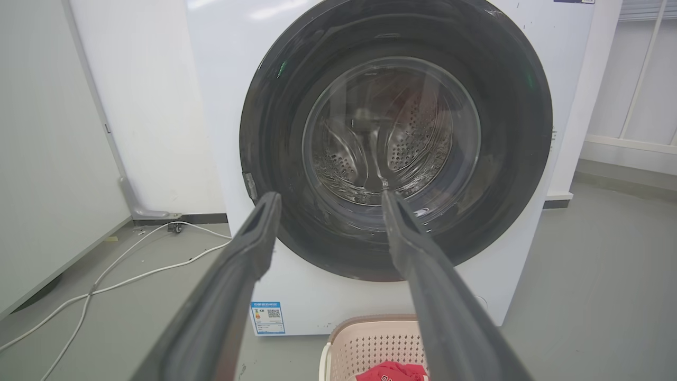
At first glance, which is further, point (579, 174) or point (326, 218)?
point (579, 174)

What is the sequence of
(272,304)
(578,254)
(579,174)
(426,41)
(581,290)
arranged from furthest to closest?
(579,174)
(578,254)
(581,290)
(272,304)
(426,41)

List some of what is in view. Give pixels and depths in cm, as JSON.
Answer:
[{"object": "door", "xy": [518, 159], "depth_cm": 41.7}]

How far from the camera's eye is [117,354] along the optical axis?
2.071ft

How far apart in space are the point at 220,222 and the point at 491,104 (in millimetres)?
1139

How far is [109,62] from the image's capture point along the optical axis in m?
0.910

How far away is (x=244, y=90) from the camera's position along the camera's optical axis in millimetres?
410

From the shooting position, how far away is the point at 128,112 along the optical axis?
0.986 meters

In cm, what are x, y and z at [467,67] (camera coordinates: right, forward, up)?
(19.5, 37.6, 16.9)

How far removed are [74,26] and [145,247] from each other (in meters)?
0.850

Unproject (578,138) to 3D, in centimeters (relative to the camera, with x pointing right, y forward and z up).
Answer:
(103.0, 105.6, 18.8)

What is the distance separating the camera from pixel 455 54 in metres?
0.368

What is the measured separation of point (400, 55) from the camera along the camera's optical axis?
381 mm

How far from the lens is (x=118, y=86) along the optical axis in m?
0.946

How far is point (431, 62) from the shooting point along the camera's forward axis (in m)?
0.384

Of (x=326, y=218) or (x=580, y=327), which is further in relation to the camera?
(x=580, y=327)

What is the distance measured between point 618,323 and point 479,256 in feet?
1.668

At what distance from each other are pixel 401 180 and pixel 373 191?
0.196 feet
